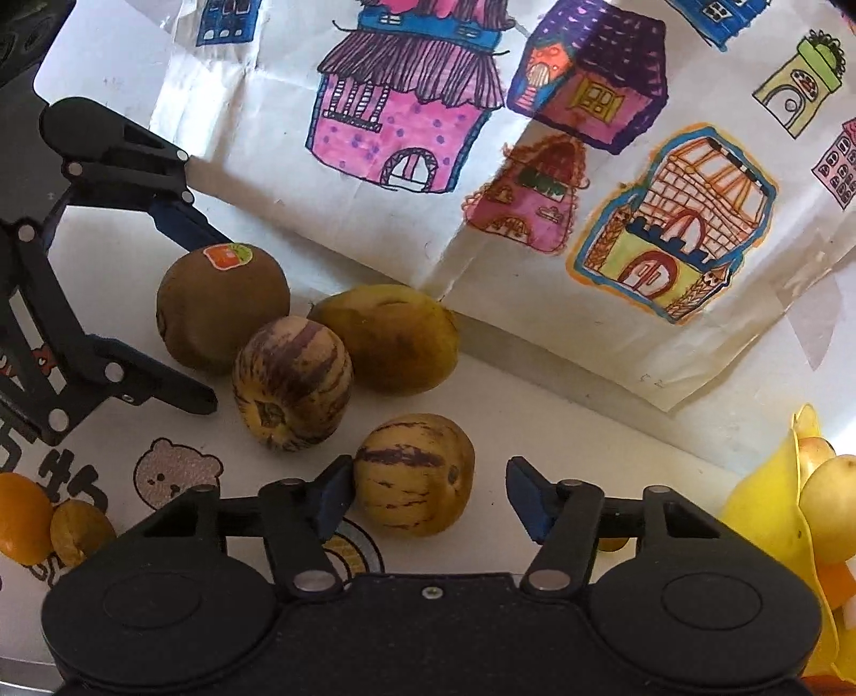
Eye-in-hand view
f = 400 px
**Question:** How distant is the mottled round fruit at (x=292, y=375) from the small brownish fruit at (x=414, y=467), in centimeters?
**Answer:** 5.2cm

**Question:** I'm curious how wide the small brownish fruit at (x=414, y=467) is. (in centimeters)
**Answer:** 4.1cm

